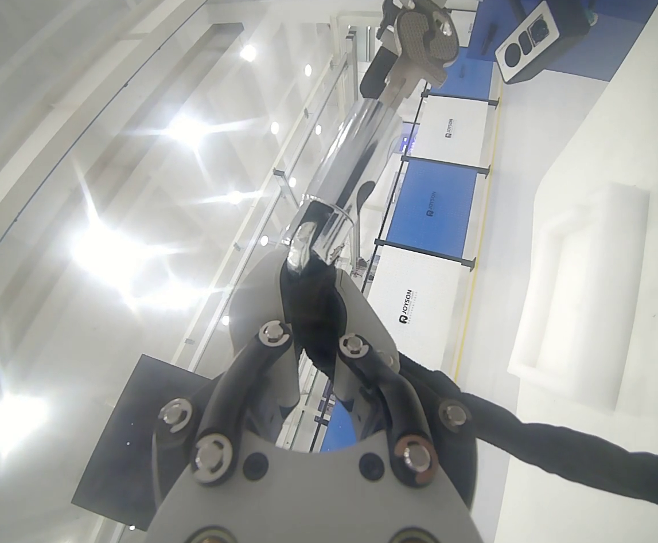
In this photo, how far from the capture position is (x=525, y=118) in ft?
9.88

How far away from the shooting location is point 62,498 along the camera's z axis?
299.1 cm

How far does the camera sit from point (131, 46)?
3002mm

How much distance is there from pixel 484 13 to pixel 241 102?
15.172 feet

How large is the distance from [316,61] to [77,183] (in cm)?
480.1

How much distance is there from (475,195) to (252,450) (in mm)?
4219

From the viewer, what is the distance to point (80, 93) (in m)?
2.80

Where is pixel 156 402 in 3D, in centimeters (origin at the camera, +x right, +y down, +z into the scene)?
(-197.3, 150.0, 296.2)

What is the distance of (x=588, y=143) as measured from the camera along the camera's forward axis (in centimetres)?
44.7

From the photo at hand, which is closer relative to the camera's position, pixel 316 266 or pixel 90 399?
pixel 316 266

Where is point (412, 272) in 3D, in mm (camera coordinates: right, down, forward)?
(1034, 15, 3458)

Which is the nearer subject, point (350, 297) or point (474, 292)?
point (350, 297)

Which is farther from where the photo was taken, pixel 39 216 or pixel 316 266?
pixel 39 216

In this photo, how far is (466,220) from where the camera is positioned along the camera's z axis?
138.65 inches

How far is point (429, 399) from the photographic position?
0.252 feet

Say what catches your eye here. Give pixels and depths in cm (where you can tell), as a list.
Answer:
- blue panel (433, 202): 360.5 cm
- table (639, 117)
- white panel (405, 311): 332.3 cm

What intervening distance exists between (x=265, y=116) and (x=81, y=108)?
9.072 feet

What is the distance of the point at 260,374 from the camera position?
7.9cm
